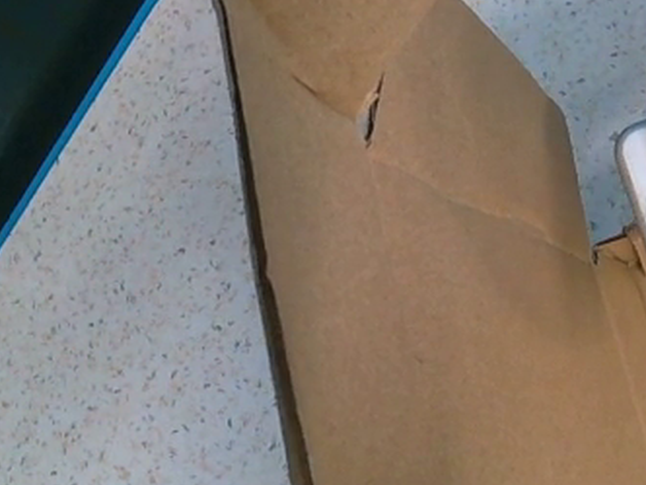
Along the viewing direction, how far away is the spot at (x=541, y=410)? Use cm. Digits only.
15.9
Identify the one closer to the camera: the spot at (x=205, y=359) or the spot at (x=477, y=396).
spot at (x=477, y=396)
What's the depth to the spot at (x=514, y=392)? Use cm. Digits only.
14.8
Of the spot at (x=176, y=361) and the spot at (x=320, y=12), which one is farther from the camera?
spot at (x=176, y=361)
